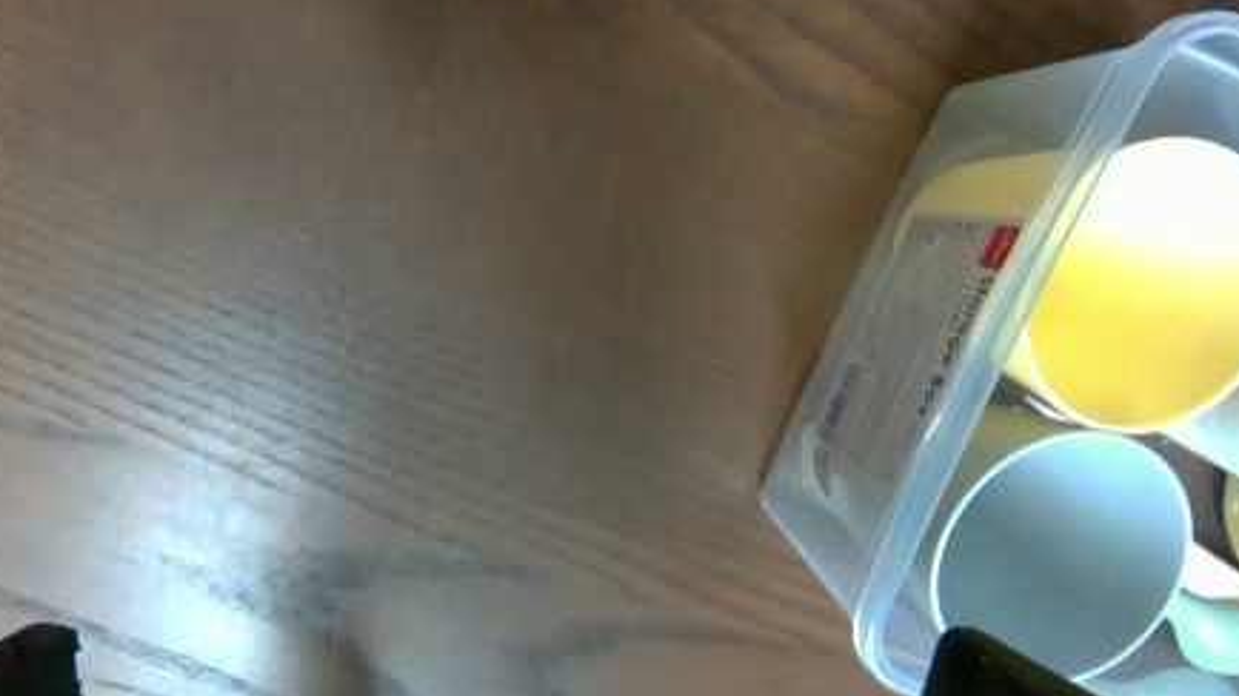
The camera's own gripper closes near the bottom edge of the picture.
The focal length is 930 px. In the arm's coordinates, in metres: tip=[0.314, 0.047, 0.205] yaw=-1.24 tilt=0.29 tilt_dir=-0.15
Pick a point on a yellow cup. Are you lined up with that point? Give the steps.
Yellow cup: pixel (1157, 309)
Spot straight below the gripper: (395, 326)
Error right in the image ≈ 0.207 m
Error up in the image ≈ 0.015 m
Image right, in the arm's axes = (cos(yaw), sin(yaw)) = (cos(-1.24), sin(-1.24)) = (0.325, -0.946)
Image up, in the arm's axes = (-sin(yaw), cos(yaw)) = (0.946, 0.325)
Move = error right * image right + error up * image up = 0.207 * (0.325, -0.946) + 0.015 * (0.946, 0.325) = (0.081, -0.191) m
New position = tip + move = (0.314, 0.047) + (0.081, -0.191) = (0.395, -0.144) m
Length of the move = sqrt(0.081^2 + (-0.191)^2) = 0.207 m
Lined up (within 0.02 m)? 0.207 >= 0.02, so no
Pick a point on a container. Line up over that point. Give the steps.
Container: pixel (1220, 81)
Spot straight below the gripper: (395, 326)
Error right in the image ≈ 0.202 m
Error up in the image ≈ 0.074 m
Image right, in the arm's axes = (cos(yaw), sin(yaw)) = (cos(-1.24), sin(-1.24)) = (0.325, -0.946)
Image up, in the arm's axes = (-sin(yaw), cos(yaw)) = (0.946, 0.325)
Move = error right * image right + error up * image up = 0.202 * (0.325, -0.946) + 0.074 * (0.946, 0.325) = (0.136, -0.167) m
New position = tip + move = (0.314, 0.047) + (0.136, -0.167) = (0.450, -0.120) m
Length of the move = sqrt(0.136^2 + (-0.167)^2) = 0.215 m
Lined up before moving (within 0.02 m)? 0.215 >= 0.02, so no
